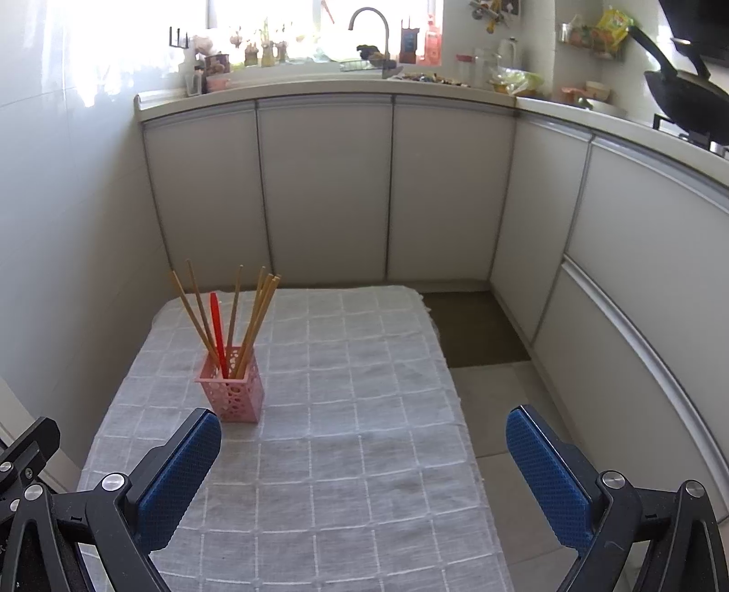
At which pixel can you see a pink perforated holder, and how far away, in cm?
(231, 389), 42.8 cm

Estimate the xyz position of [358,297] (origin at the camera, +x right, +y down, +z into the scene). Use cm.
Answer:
(-1.2, -2.1, 71.0)

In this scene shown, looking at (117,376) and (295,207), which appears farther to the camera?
(295,207)

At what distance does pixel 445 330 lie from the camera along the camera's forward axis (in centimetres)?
112.0

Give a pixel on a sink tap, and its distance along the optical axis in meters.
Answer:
(386, 49), 1.022 meters

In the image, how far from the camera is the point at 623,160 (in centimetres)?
47.9

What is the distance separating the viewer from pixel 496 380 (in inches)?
37.20

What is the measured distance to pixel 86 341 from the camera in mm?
613

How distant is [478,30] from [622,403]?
152.8 cm

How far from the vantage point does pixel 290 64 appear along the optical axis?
45.19 inches

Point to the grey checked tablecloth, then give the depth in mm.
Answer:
(346, 456), 425 mm

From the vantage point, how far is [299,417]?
481 millimetres

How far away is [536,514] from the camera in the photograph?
0.602 m

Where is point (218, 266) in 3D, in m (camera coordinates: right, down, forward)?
(-0.505, -0.141, 1.090)

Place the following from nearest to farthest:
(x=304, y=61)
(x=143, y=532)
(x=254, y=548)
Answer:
(x=143, y=532), (x=254, y=548), (x=304, y=61)

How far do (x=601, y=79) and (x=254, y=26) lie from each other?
150.6 centimetres

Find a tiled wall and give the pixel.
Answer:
(59, 228)

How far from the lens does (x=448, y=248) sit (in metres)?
1.136

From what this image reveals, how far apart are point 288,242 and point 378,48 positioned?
2.737 feet

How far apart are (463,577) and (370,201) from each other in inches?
38.22

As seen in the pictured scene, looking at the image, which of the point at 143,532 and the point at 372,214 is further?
the point at 372,214

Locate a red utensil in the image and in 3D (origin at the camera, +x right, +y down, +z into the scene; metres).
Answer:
(217, 330), at (-0.203, 0.033, 0.437)
